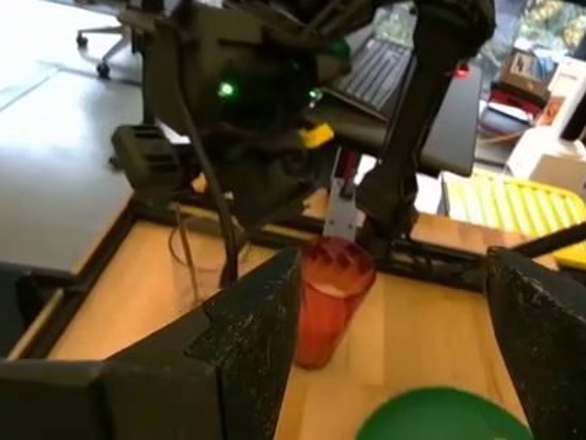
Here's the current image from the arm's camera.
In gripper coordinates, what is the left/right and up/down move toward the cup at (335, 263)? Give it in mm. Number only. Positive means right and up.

(-25, -204)

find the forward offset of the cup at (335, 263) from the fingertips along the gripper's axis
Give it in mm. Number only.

361

